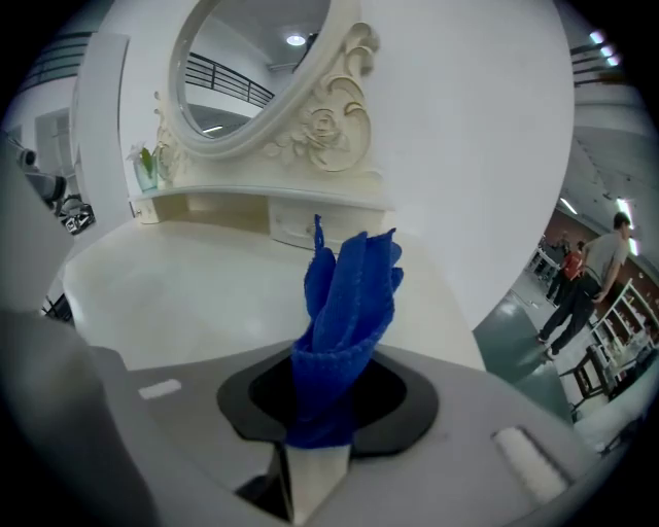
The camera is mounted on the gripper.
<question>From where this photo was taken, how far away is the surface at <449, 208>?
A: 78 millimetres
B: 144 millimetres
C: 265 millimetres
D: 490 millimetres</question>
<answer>C</answer>
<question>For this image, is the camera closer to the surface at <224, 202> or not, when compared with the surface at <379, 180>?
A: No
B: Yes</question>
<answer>A</answer>
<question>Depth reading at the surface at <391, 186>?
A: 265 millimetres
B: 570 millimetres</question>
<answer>A</answer>
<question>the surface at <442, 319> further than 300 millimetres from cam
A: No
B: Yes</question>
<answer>A</answer>
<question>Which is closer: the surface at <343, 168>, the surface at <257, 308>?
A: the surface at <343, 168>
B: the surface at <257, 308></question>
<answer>B</answer>
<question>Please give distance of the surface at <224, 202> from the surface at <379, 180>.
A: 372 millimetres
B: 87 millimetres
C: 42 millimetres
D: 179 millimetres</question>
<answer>A</answer>
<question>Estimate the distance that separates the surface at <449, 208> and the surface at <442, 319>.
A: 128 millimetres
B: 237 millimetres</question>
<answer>B</answer>
